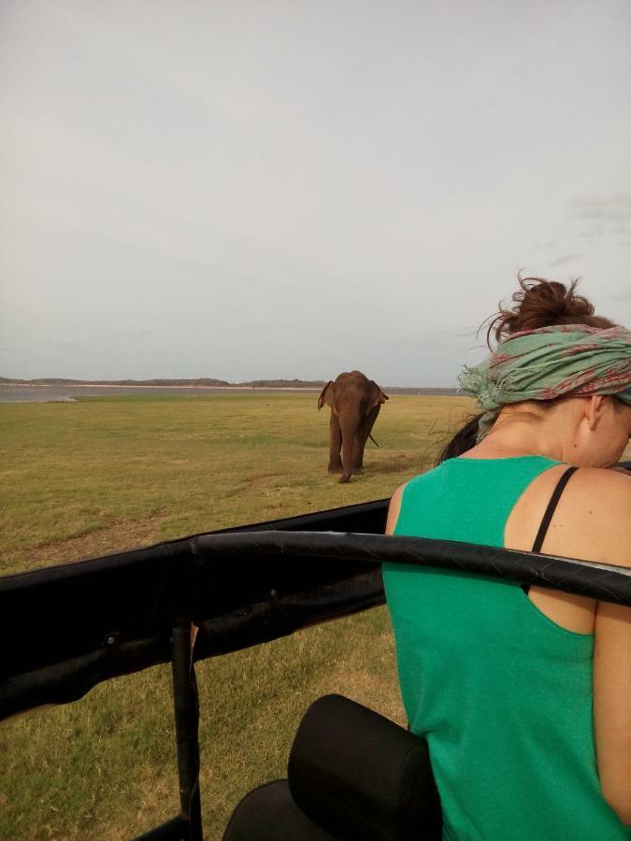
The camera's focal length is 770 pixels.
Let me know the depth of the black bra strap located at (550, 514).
40.2 in
